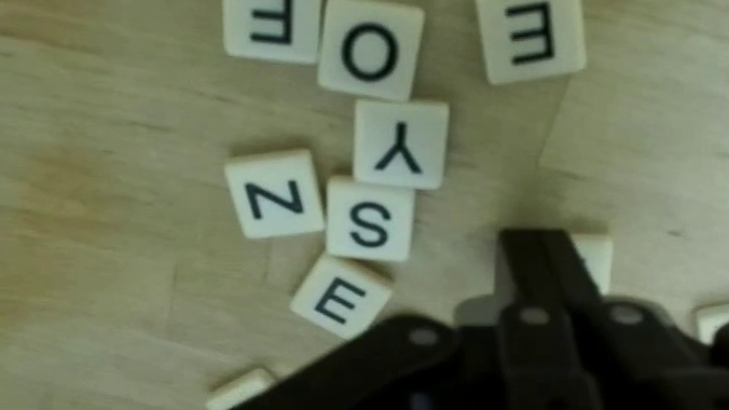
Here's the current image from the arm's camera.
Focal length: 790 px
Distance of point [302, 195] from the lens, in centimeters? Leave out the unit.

16.8

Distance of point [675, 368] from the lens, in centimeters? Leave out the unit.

10.5

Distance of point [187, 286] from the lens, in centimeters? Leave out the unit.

18.8

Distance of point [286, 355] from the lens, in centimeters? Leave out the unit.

19.6

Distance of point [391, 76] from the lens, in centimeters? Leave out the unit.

15.3

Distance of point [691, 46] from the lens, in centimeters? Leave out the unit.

14.8

